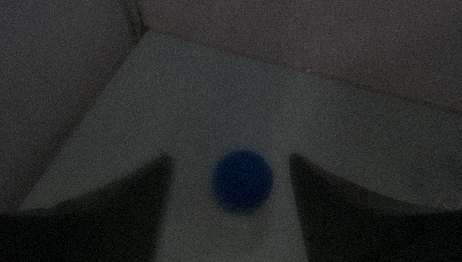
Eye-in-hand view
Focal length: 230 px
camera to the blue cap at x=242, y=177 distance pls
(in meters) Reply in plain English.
Looking through the camera, the blue cap at x=242, y=177 is about 0.114 m away.
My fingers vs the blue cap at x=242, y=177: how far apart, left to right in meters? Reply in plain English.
Relative to the jaws, the side-to-side position of the blue cap at x=242, y=177 is 0.007 m to the right.
